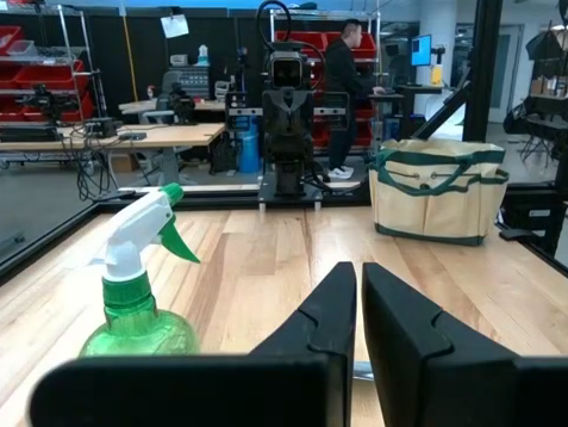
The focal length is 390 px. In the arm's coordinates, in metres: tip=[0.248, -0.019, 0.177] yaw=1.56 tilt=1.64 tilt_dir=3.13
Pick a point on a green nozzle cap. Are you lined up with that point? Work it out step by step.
Green nozzle cap: pixel (174, 192)
Spot straight below the gripper: below the picture
Error right in the picture ≈ -0.125 m
Error up in the picture ≈ 0.189 m
Picture right, in the arm's axes = (cos(yaw), sin(yaw)) = (cos(1.56), sin(1.56)) = (0.011, 1.000)
Picture up, in the arm's axes = (-sin(yaw), cos(yaw)) = (-1.000, 0.011)
Move = error right × picture right + error up × picture up = -0.125 × (0.011, 1.000) + 0.189 × (-1.000, 0.011) = (-0.190, -0.123) m
Target = tip + move = (0.248, -0.019) + (-0.190, -0.123) = (0.058, -0.142) m
Distance to move = √((-0.190)² + (-0.123)²) = 0.226 m
Lined up (within 0.02 m)? 0.226 ≥ 0.02, so no
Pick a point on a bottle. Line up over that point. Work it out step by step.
Bottle: pixel (143, 330)
Spot straight below the gripper: below the picture
Error right in the picture ≈ -0.132 m
Error up in the picture ≈ 0.131 m
Picture right, in the arm's axes = (cos(yaw), sin(yaw)) = (cos(1.56), sin(1.56)) = (0.011, 1.000)
Picture up, in the arm's axes = (-sin(yaw), cos(yaw)) = (-1.000, 0.011)
Move = error right × picture right + error up × picture up = -0.132 × (0.011, 1.000) + 0.131 × (-1.000, 0.011) = (-0.132, -0.131) m
Target = tip + move = (0.248, -0.019) + (-0.132, -0.131) = (0.116, -0.150) m
Distance to move = √((-0.132)² + (-0.131)²) = 0.186 m
Already lined up (within 0.02 m)? 0.186 ≥ 0.02, so no
